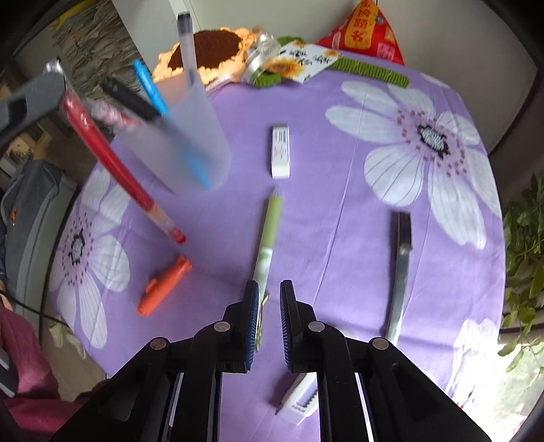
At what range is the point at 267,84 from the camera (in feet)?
0.728

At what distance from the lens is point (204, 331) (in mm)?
74

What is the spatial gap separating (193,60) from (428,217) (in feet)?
0.731

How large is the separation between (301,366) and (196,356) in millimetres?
39

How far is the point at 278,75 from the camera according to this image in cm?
21.5

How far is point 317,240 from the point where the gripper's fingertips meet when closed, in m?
0.054

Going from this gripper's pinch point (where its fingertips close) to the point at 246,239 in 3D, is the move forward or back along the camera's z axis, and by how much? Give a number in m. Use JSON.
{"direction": "forward", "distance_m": 0.036}

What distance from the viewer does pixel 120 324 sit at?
6.05 inches

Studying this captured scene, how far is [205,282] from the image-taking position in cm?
15.8

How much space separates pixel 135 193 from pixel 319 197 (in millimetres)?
136

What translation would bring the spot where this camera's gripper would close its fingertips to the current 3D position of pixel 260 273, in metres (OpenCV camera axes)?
(-0.008, -0.006, 0.022)

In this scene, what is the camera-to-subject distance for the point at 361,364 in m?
0.062

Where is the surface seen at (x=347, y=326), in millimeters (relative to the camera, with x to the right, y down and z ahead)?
(55, 67, 131)

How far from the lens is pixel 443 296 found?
0.401ft

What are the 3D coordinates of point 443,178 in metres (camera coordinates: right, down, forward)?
(0.180, -0.056, 0.158)

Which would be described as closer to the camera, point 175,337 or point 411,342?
point 411,342

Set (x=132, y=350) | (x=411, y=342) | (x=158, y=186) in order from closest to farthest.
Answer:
(x=411, y=342)
(x=132, y=350)
(x=158, y=186)

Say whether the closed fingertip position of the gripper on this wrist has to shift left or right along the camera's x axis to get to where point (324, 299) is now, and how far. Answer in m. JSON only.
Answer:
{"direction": "right", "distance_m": 0.037}

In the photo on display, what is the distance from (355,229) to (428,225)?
73mm

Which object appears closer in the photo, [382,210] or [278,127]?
[382,210]

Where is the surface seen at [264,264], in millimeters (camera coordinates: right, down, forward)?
(-4, 23, 153)

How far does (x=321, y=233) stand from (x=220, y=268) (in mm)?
83

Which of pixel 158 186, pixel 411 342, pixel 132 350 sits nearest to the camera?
pixel 411 342

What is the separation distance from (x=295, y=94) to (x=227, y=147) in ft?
0.418

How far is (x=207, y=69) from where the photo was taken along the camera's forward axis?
0.228 m

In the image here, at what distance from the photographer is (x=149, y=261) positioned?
17.2cm

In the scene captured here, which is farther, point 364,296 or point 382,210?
point 382,210
